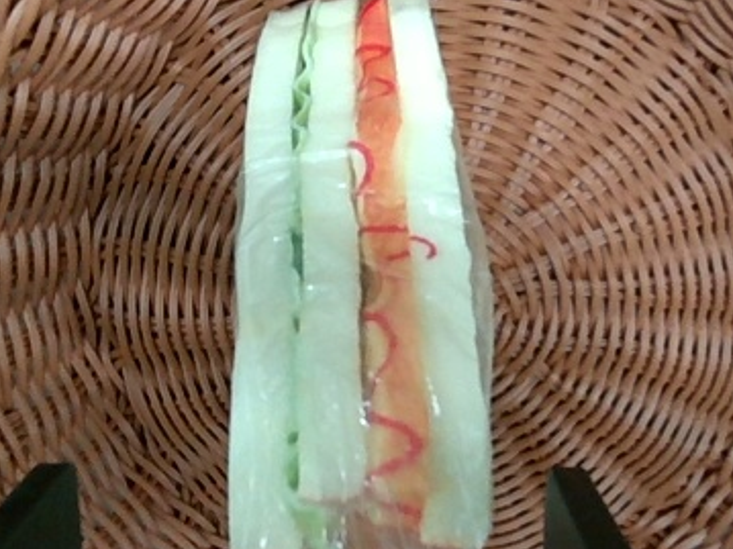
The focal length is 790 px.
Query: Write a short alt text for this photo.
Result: A plastic-wrapped sandwich lies on brown wicker between two dark gripper fingertips.
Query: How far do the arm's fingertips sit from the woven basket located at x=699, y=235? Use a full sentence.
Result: The separation between the fingertips and the woven basket located at x=699, y=235 measures 14.7cm.
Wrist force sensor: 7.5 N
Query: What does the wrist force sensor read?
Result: The wrist force sensor reads 7.5 N.
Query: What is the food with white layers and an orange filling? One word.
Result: Sandwich
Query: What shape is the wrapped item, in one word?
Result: Elongated
